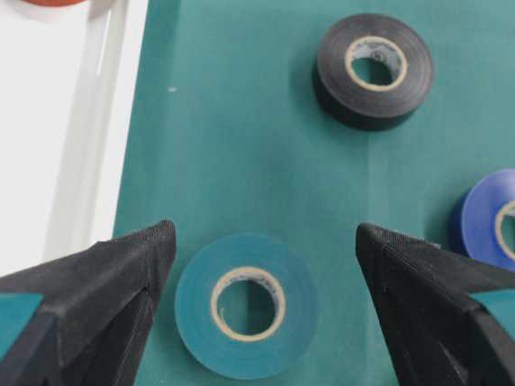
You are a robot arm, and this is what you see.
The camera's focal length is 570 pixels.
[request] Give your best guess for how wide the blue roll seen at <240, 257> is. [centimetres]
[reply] Approx. 7.1 cm
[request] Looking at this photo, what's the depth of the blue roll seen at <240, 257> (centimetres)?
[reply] Approx. 29.0 cm
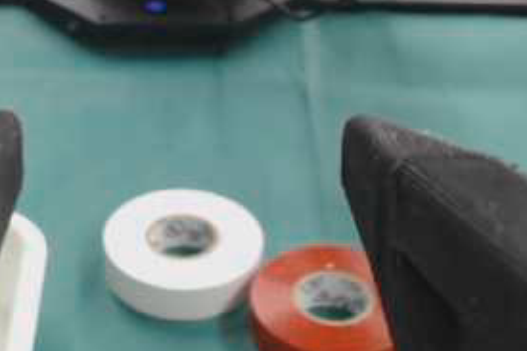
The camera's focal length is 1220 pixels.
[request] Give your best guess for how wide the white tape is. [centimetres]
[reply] Approx. 7.3 cm
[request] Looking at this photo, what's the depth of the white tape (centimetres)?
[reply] Approx. 60.1 cm
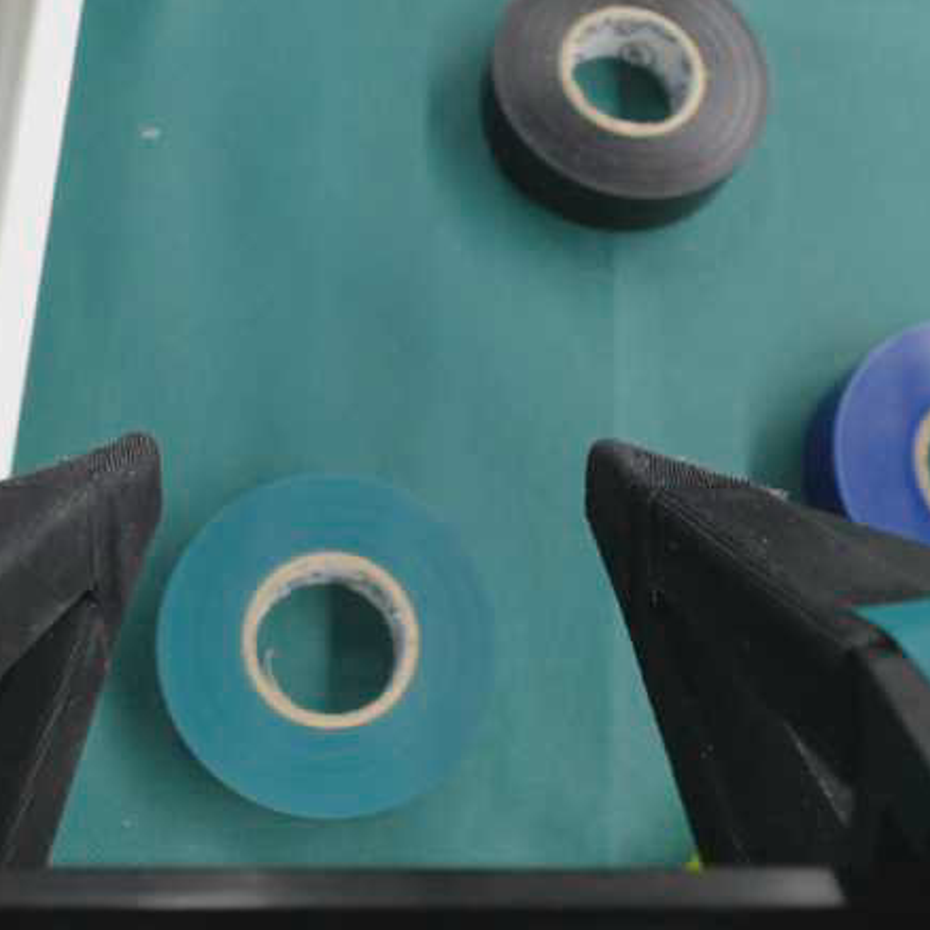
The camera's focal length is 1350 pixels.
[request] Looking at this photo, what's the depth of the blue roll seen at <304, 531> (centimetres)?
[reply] Approx. 29.1 cm
